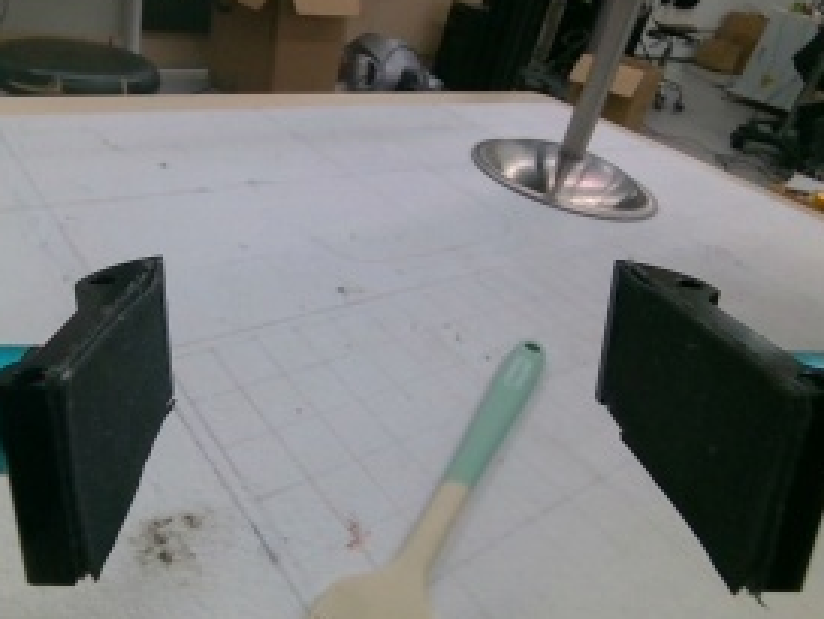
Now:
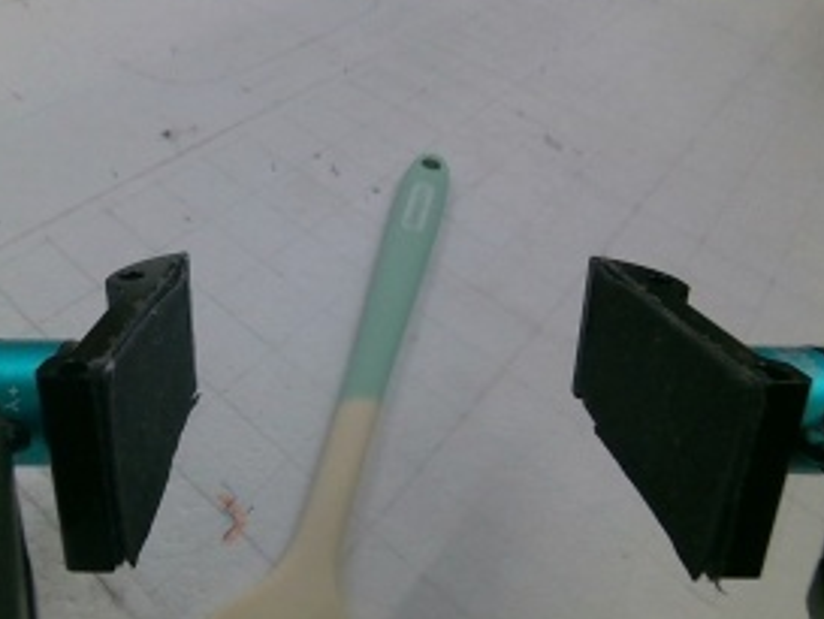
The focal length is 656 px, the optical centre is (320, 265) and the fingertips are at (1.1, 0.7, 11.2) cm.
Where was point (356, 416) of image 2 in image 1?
[452, 493]
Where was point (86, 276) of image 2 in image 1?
[276, 366]
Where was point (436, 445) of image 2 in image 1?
[506, 533]
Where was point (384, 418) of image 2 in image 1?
[472, 503]
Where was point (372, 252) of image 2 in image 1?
[479, 397]
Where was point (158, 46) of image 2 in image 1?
[341, 231]
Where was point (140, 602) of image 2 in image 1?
[289, 567]
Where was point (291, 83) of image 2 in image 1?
[434, 273]
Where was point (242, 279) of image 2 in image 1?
[381, 393]
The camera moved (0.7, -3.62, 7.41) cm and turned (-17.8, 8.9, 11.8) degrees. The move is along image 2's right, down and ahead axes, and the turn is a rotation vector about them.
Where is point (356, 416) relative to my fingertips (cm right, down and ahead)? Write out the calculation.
Same point in image 1: (452, 493)
Lens distortion: small
With the camera's turn undone = (452, 493) rotated by (17.8, -8.9, -11.8) degrees = (365, 260)
Shift in y = 260 − 416 = -156 px
Pixels from centre = 260 − 265 = -5 px
Depth = (focal length × move down − pixels from centre × move ahead) / shift = (656 × (-3.62) − (-5) × 7.41) / (-156) = (-2374.72 − (-37.05)) / (-156) = -2337.67 / (-156) = 15.0 cm
Right of the camera = (x − centre x) × depth / focal length = (356 − 320) × 15.0 / 656 = 0.8 cm
Down from the camera = (y − centre y) × depth / focal length = (416 − 265) × 15.0 / 656 = 3.5 cm
Offset = (right, down, depth) − fingertips = (0.8, 3.5, 15.0) − (1.1, 0.7, 11.2) = (-0.3, 2.8, 3.8) cm
Between the fingers? no
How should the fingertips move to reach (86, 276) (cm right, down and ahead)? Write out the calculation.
Same point in image 1: (276, 366)
Lens distortion: small
With the camera's turn undone = (276, 366) rotated by (17.8, -8.9, -11.8) degrees = (173, 179)
Shift in y = 179 − 276 = -97 px
Pixels from centre = 179 − 265 = -86 px
Depth = (focal length × move down − pixels from centre × move ahead) / shift = (656 × (-3.62) − (-86) × 7.41) / (-97) = (-2374.72 − (-637.26)) / (-97) = -1737.46 / (-97) = 17.9 cm
Right of the camera = (x − centre x) × depth / focal length = (86 − 320) × 17.9 / 656 = -6.4 cm
Down from the camera = (y − centre y) × depth / focal length = (276 − 265) × 17.9 / 656 = 0.3 cm
Offset = (right, down, depth) − fingertips = (-6.4, 0.3, 17.9) − (1.1, 0.7, 11.2) = (-7.5, -0.4, 6.7) cm
Between the fingers? no
